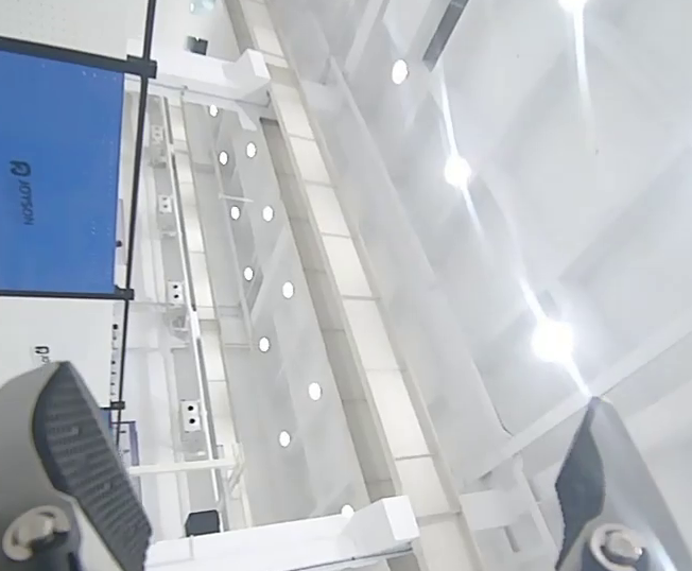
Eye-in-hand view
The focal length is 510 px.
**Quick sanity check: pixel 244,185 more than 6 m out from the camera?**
Yep

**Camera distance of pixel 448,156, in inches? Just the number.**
269.8

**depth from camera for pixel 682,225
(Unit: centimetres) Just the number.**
440.5

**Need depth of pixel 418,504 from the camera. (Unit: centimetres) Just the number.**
624.1

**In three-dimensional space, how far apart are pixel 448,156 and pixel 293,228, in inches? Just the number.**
110.8

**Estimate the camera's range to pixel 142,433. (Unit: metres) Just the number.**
7.027

